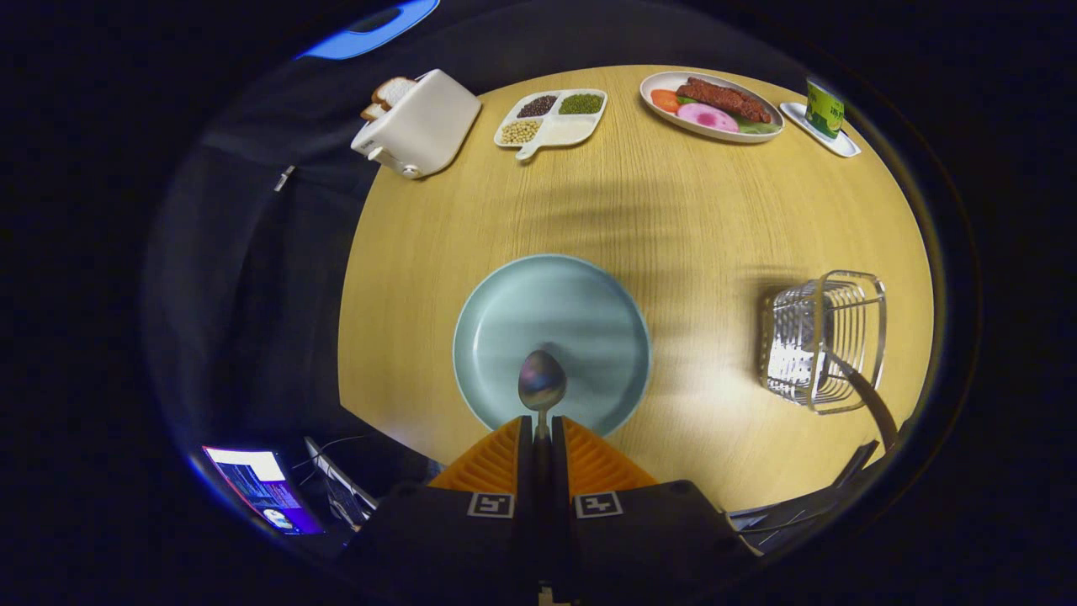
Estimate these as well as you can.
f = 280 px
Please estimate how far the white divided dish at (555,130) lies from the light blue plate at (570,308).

0.288 m

